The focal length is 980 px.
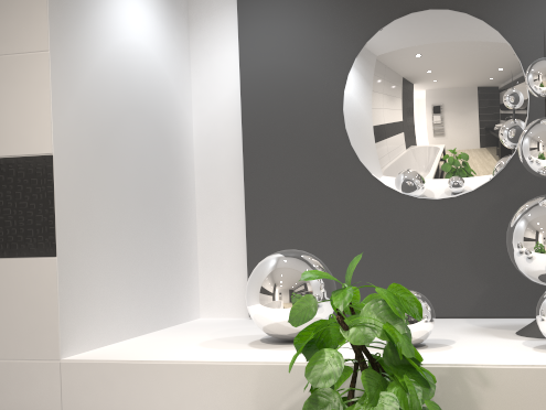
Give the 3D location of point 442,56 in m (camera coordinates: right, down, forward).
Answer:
(0.54, -0.47, 3.08)

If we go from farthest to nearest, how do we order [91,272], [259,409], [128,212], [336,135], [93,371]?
[336,135] → [128,212] → [91,272] → [93,371] → [259,409]

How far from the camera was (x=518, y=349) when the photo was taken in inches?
96.9

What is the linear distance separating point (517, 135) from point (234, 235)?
1.05 meters

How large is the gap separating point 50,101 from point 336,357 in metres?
1.16

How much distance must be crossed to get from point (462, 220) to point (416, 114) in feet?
1.23

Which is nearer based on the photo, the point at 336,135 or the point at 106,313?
the point at 106,313

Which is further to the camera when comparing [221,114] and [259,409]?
[221,114]

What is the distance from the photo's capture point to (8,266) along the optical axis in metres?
2.77

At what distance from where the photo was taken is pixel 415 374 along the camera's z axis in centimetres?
214

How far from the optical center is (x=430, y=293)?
3160 mm

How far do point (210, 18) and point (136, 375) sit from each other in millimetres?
1393

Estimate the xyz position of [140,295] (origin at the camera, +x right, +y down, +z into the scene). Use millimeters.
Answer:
(-411, 284, 3122)

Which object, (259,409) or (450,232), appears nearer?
(259,409)

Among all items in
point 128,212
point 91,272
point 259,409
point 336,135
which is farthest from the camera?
point 336,135

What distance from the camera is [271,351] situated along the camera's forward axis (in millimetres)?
2666

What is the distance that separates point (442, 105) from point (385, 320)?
1.16 metres

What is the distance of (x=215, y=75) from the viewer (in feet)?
11.4

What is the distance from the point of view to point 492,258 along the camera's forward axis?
308 cm

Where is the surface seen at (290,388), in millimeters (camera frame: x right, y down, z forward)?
(46, 460, 2467)

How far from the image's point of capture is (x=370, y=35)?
3.22 meters

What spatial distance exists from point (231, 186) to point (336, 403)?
4.76ft

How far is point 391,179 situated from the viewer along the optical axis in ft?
10.5
